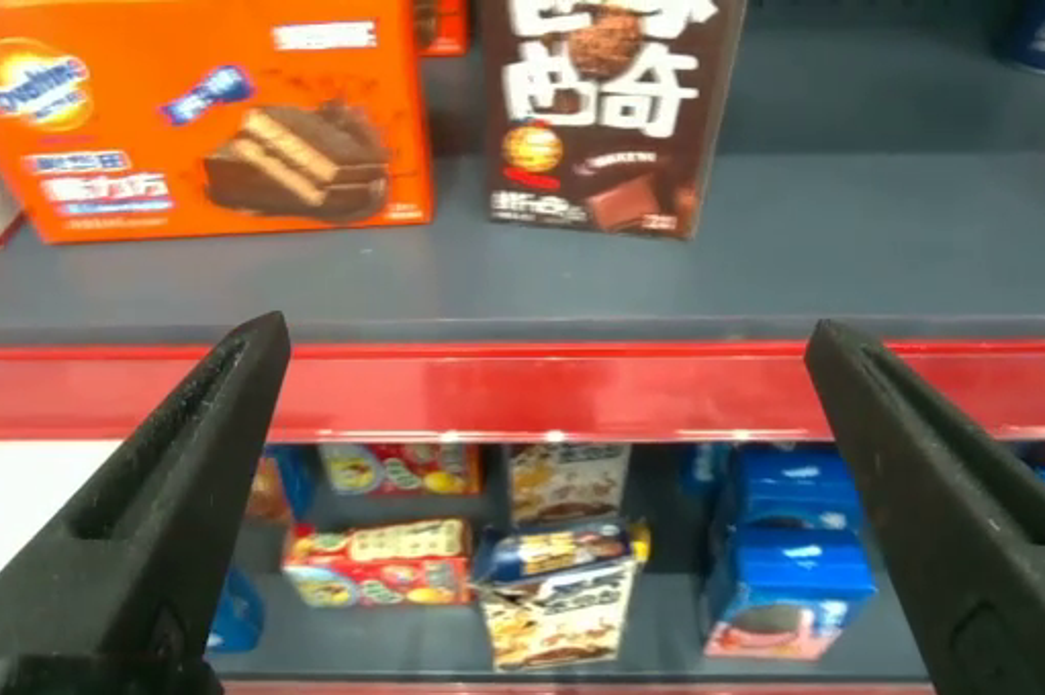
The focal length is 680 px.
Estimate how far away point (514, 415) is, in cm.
27.1
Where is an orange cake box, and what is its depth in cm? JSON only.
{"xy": [178, 115], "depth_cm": 26.3}
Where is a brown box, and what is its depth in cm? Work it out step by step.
Location: (606, 68)
Endpoints: (491, 119), (718, 119)
Apparent span = 718 − 491 = 227 px
True span ≈ 8.7 cm
Depth = focal length × true span ÷ apparent span = 680 × 8.7 ÷ 227 = 26.1 cm
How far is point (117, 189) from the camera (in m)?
0.28
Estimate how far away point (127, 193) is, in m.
0.29
